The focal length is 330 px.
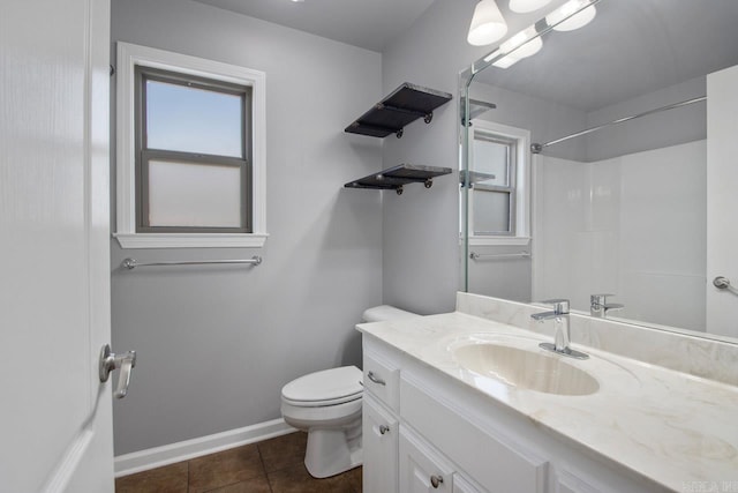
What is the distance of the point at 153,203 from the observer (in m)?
1.86

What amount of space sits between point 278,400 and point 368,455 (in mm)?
952

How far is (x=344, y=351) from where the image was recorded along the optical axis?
2273 mm

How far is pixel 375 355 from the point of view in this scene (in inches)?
50.9

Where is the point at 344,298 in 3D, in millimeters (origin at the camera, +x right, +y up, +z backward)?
(-168, -352, -2266)

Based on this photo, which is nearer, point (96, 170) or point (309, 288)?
point (96, 170)

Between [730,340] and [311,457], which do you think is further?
[311,457]

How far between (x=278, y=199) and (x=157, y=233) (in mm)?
671

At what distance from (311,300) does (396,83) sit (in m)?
1.52

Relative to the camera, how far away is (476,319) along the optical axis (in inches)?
60.2

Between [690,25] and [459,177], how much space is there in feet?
3.01

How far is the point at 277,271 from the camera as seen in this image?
2.06 metres

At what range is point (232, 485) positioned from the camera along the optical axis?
1646 mm

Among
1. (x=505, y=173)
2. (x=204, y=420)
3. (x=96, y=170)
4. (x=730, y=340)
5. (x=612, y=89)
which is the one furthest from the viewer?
(x=204, y=420)

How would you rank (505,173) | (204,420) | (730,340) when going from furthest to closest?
1. (204,420)
2. (505,173)
3. (730,340)

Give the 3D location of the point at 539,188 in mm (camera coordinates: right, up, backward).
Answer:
(693, 235, -1362)

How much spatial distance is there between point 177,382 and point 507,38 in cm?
236

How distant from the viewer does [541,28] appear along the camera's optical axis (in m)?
1.28

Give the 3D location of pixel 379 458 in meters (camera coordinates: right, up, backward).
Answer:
(0.04, -0.78, -1.23)

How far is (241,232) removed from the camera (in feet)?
6.61

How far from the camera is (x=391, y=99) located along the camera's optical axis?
5.76 ft

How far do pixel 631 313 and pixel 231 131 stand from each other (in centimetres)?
216

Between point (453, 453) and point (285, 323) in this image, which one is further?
point (285, 323)
